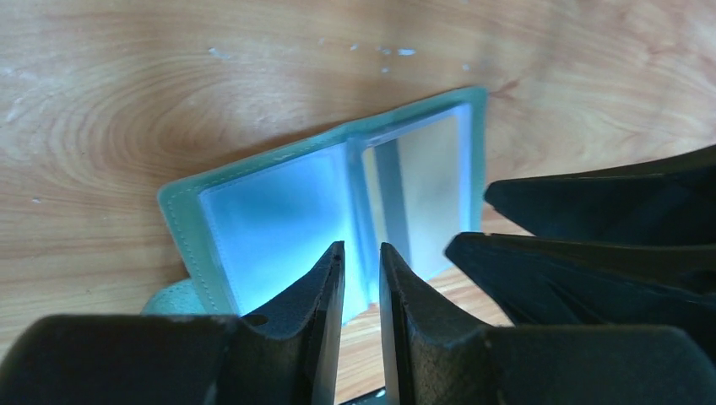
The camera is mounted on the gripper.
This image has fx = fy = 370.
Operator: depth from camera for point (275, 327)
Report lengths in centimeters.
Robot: 6.8 centimeters.
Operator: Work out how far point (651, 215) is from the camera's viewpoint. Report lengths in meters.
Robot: 0.141 meters.
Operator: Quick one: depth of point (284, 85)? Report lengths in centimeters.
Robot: 13.9 centimeters.
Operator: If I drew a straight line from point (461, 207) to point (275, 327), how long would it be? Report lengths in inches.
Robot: 6.3 inches.
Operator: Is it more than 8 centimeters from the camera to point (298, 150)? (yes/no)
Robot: Yes.
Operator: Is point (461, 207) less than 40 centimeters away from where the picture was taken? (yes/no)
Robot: Yes.
